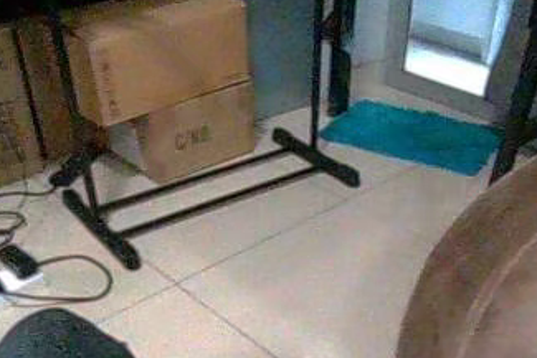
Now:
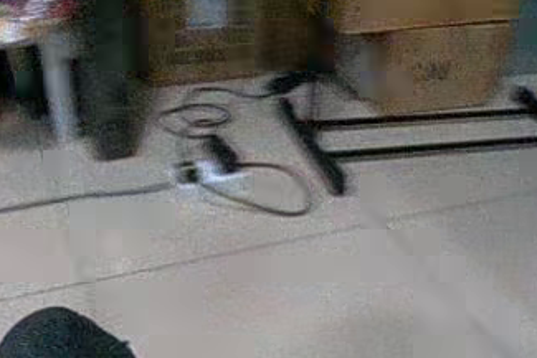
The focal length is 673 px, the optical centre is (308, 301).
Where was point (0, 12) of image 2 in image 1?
out of view
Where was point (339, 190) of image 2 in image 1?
[135, 264]
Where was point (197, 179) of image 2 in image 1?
[1, 288]
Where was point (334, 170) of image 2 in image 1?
[127, 247]
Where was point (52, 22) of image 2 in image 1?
out of view
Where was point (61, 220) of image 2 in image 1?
out of view
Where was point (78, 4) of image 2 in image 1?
out of view
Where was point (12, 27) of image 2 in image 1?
out of view
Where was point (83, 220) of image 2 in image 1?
out of view
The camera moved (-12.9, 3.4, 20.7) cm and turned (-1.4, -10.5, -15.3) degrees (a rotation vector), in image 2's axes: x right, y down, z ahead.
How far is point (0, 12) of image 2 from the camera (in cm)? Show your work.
Same point in image 1: out of view, so can't triangulate
Depth ≈ 110.2 cm
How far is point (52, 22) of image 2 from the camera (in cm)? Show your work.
Same point in image 1: out of view, so can't triangulate
Depth ≈ 113.7 cm
